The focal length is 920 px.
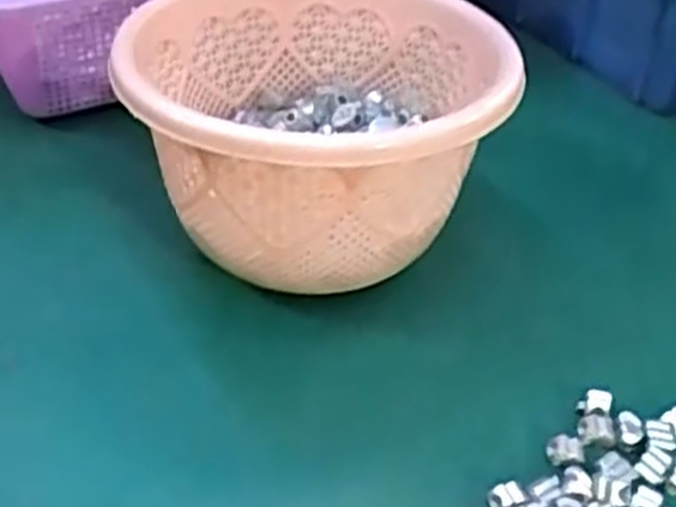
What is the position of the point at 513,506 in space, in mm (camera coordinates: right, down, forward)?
(56, 81, 294)

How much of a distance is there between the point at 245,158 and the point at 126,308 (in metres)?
0.099

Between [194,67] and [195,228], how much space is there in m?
0.081

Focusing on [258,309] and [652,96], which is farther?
[652,96]

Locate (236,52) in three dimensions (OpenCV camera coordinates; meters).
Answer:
(-0.045, -0.090, 0.408)

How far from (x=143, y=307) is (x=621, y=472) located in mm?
186

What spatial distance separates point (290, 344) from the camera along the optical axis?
1.146 feet

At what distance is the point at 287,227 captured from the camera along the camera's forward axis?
32.4cm

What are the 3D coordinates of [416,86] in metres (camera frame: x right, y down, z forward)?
(0.034, -0.073, 0.401)

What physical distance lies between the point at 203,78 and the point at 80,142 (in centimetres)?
8.3

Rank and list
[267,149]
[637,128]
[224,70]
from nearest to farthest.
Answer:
[267,149] < [224,70] < [637,128]

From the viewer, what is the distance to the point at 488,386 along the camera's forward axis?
341mm

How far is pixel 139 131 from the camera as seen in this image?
44.4cm

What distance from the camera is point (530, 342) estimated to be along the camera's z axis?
35.8 cm

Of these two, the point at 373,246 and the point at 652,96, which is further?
the point at 652,96

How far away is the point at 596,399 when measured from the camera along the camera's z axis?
32.9 centimetres

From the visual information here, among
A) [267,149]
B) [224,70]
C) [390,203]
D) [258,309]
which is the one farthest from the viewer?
[224,70]

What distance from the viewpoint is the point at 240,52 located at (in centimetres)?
40.8

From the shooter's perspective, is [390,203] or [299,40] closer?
[390,203]

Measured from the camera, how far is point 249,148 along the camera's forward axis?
285 mm

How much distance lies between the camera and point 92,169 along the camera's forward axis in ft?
1.402

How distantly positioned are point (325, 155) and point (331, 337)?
9.6cm

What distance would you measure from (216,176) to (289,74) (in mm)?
116
